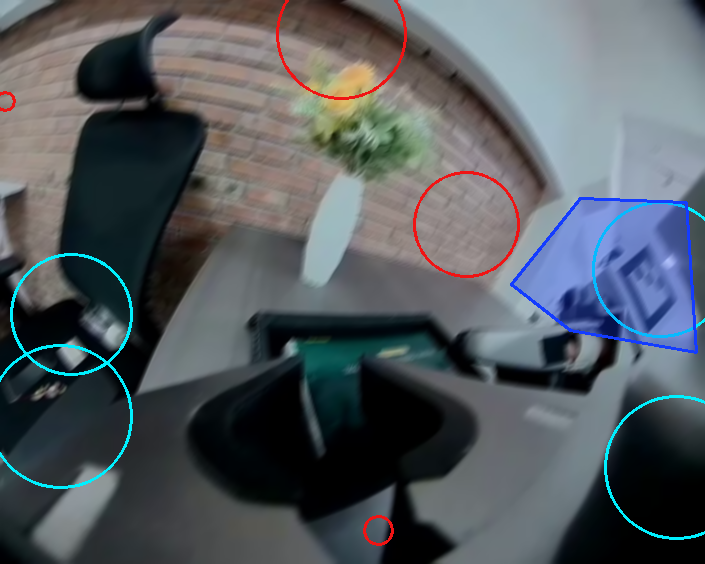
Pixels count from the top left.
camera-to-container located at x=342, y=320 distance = 6.8 inches
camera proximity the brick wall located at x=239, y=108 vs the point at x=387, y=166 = the point at x=387, y=166
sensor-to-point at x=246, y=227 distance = 18.6 inches
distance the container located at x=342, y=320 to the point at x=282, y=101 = 20.7 inches
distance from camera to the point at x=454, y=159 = 22.7 inches
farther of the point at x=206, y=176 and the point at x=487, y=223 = the point at x=487, y=223
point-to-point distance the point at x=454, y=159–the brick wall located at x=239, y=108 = 26.8 inches
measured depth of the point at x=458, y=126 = 20.1 inches
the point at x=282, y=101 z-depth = 13.5 inches
